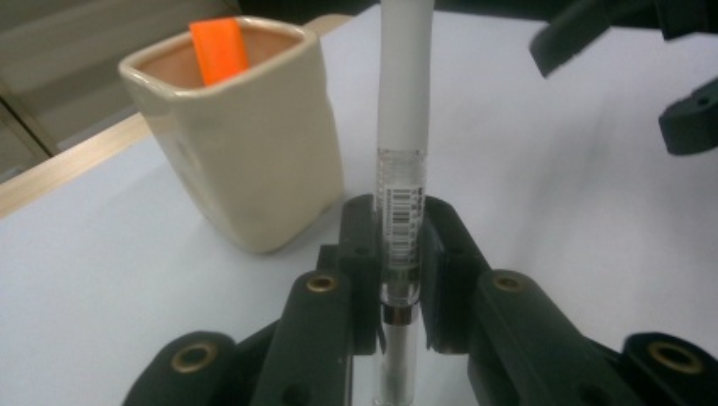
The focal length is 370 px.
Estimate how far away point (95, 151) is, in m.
0.37
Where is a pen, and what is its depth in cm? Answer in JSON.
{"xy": [402, 132], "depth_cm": 8.4}
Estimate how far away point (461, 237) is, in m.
0.08
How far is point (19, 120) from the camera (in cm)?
114.4
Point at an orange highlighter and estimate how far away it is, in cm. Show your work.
Pixel: (217, 41)
Edge pixels: (196, 55), (242, 43)
Size in the image = sqrt((242 - 196)**2 + (55 - 43)**2) = 48 px
True size ~ 2.4 cm
Depth = focal length * true size / size in the image = 370 * 2.4 / 48 = 18.5 cm
